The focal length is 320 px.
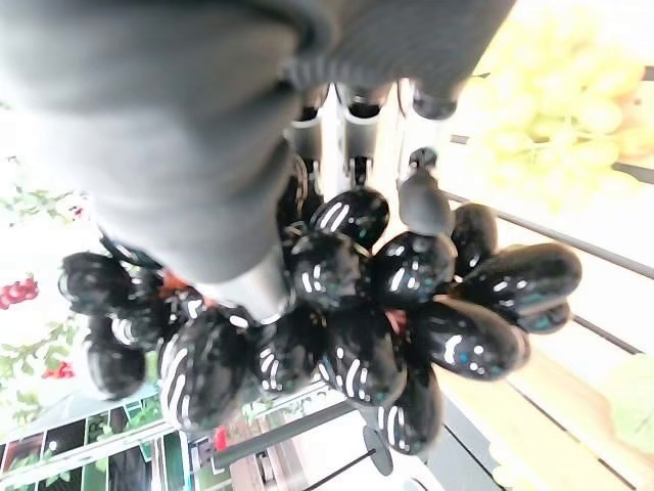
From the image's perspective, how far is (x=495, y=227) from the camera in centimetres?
9.6

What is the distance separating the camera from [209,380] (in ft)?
0.23

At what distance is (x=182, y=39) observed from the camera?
0.104 feet

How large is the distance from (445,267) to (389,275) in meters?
0.01

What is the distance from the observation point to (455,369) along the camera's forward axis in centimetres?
7.7

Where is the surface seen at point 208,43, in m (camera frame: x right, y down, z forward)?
(-0.010, -0.022, 0.033)

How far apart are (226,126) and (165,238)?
0.79 inches

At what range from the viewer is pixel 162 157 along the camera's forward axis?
38 mm

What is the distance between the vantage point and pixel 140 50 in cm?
3.1

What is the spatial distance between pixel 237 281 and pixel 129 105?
0.113 ft

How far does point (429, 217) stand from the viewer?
7.6cm

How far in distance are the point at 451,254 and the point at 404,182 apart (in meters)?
0.03

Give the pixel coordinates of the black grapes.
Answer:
(358,308)

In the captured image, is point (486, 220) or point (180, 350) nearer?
point (180, 350)

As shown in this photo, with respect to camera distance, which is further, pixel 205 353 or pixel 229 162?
pixel 205 353

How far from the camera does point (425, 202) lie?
78mm

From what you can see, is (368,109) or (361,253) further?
(368,109)

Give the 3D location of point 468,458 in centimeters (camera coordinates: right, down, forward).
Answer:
(25.8, 32.6, 53.2)
